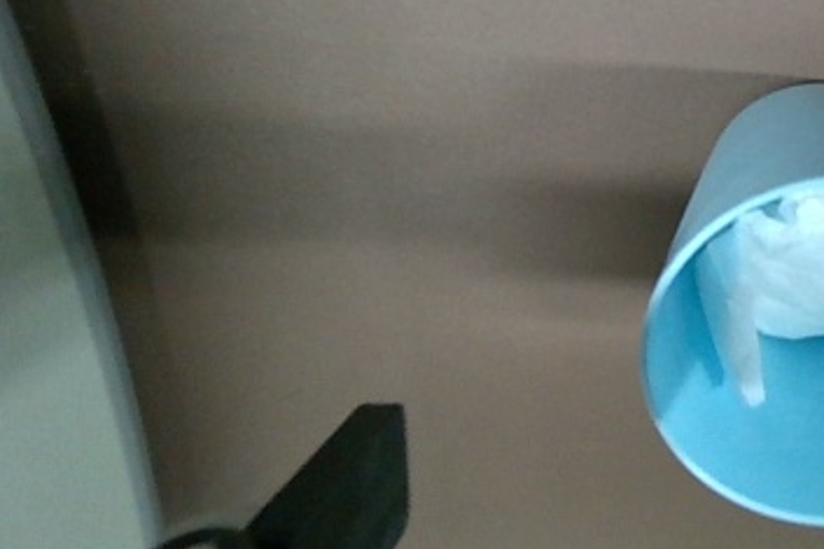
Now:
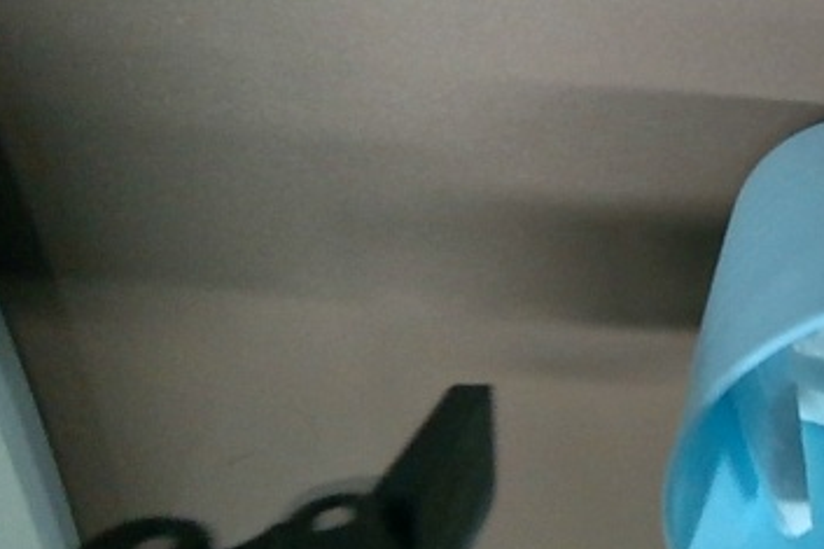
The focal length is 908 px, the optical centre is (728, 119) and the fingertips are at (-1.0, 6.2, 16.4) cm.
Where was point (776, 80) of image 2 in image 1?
[745, 57]
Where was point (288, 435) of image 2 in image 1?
[332, 374]
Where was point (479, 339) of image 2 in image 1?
[494, 287]
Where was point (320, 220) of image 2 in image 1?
[363, 181]
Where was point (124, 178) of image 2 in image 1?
[202, 144]
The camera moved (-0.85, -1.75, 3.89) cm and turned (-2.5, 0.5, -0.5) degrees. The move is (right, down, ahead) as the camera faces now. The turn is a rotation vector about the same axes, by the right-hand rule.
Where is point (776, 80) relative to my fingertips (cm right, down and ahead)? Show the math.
In image 1: (745, 57)
Lens distortion: small
Without the rotation = (745, 57) rotated by (2.5, -0.5, 0.5) degrees = (738, 17)
Disparity in y = 17 - 80 = -63 px
Pixels from centre = 17 - 119 = -102 px
Depth = (focal length × move down - pixels from centre × move ahead) / disparity = (908 × (-1.75) - (-102) × 3.89) / (-63) = (-1589 - (-396.78)) / (-63) = -1192.22 / (-63) = 18.9 cm
Right of the camera = (x - centre x) × depth / focal length = (776 - 728) × 18.9 / 908 = 1.0 cm
Down from the camera = (y - centre y) × depth / focal length = (80 - 119) × 18.9 / 908 = -0.8 cm
Offset = (right, down, depth) - fingertips = (1.0, -0.8, 18.9) - (-1.0, 6.2, 16.4) = (2.0, -7.0, 2.5) cm
Between the fingers? no
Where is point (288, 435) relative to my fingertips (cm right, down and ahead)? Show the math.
In image 1: (332, 374)
Lens distortion: small
Without the rotation = (332, 374) rotated by (2.5, -0.5, 0.5) degrees = (325, 329)
Disparity in y = 329 - 435 = -106 px
Pixels from centre = 329 - 119 = 210 px
Depth = (focal length × move down - pixels from centre × move ahead) / disparity = (908 × (-1.75) - 210 × 3.89) / (-106) = (-1589 - 816.9) / (-106) = -2405.9 / (-106) = 22.7 cm
Right of the camera = (x - centre x) × depth / focal length = (288 - 728) × 22.7 / 908 = -11.0 cm
Down from the camera = (y - centre y) × depth / focal length = (435 - 119) × 22.7 / 908 = 7.9 cm
Offset = (right, down, depth) - fingertips = (-11.0, 7.9, 22.7) - (-1.0, 6.2, 16.4) = (-10.0, 1.7, 6.3) cm
Between the fingers? no
